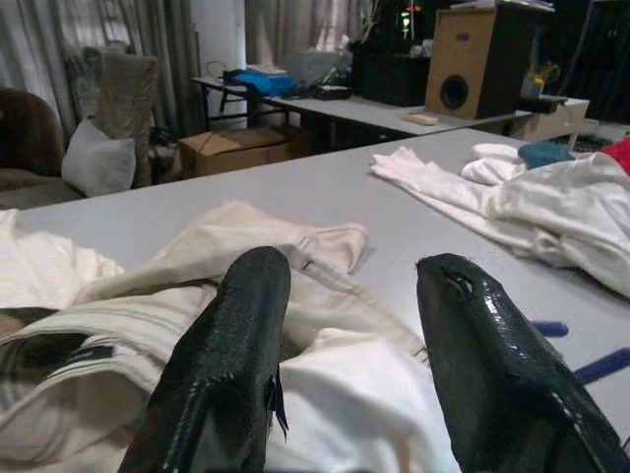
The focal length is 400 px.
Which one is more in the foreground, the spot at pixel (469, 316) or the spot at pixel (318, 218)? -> That's the spot at pixel (469, 316).
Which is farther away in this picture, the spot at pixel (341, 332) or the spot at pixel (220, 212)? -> The spot at pixel (220, 212), it's more distant.
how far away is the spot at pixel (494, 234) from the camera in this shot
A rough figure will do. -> The spot at pixel (494, 234) sits about 550 mm away.
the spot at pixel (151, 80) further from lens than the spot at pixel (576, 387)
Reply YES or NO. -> YES.
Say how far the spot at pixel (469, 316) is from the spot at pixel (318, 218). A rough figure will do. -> Around 520 mm, point to point.
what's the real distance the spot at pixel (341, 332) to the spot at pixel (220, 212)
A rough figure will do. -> About 300 mm.
